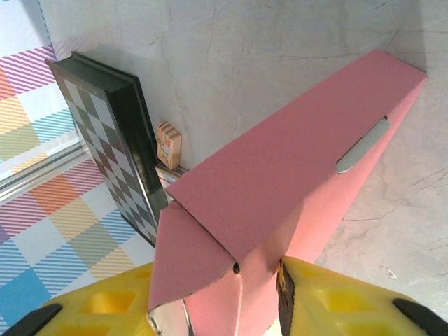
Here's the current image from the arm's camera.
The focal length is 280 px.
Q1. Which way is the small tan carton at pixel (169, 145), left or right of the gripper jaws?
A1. left

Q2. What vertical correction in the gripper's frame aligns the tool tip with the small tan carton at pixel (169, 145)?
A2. down: 45 millimetres

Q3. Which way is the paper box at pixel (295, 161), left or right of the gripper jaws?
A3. right

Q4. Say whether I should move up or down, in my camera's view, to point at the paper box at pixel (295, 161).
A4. up

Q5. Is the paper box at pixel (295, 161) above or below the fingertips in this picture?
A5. above

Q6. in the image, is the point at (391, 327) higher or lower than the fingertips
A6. lower

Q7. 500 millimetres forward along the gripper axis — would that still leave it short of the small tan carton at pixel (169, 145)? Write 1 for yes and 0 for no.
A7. 0

